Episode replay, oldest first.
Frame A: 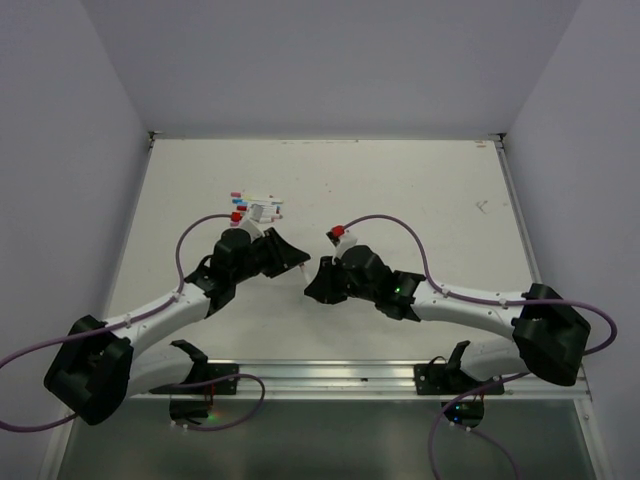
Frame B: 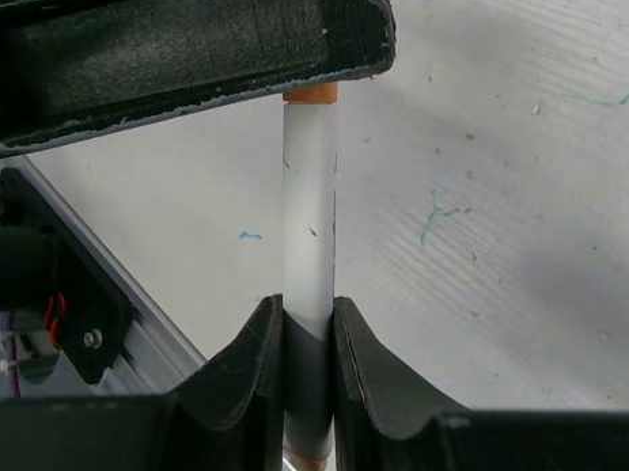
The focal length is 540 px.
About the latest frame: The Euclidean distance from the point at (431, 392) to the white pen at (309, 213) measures 5.1 centimeters.
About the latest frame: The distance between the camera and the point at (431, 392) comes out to 8.2 centimeters.
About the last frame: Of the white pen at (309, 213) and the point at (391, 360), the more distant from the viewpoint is the white pen at (309, 213).
